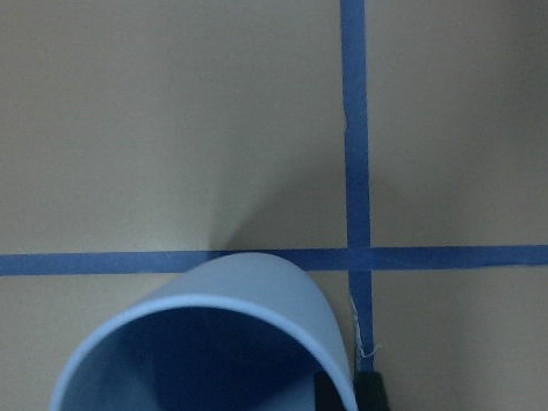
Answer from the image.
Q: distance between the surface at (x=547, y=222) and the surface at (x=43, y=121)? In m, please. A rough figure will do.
Around 0.22 m.

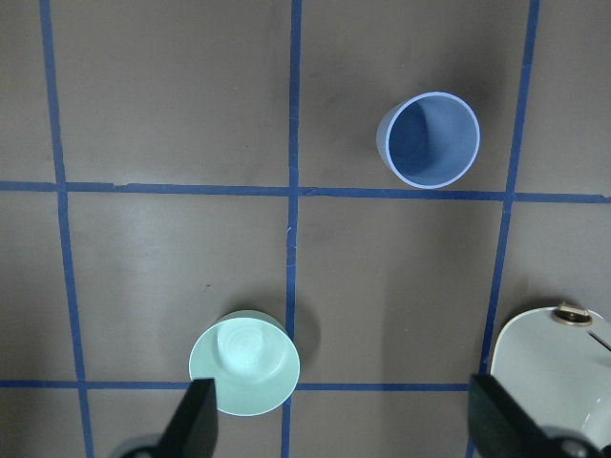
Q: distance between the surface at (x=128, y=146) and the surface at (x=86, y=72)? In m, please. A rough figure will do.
Around 0.08 m.

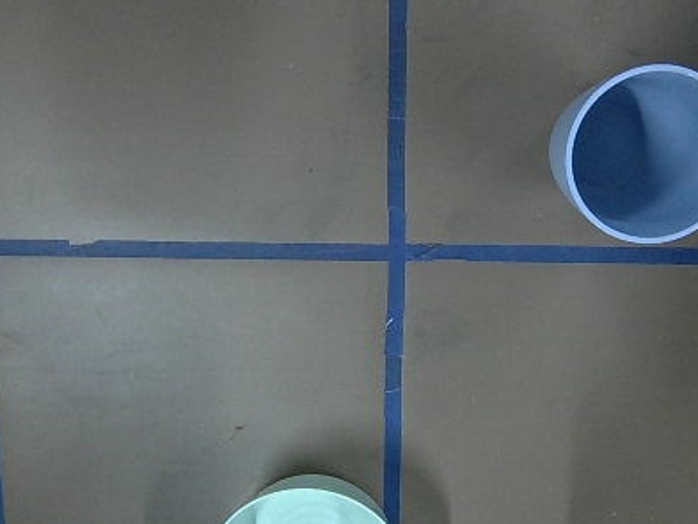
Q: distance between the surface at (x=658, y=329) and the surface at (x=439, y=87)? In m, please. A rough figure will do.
Around 0.19 m.

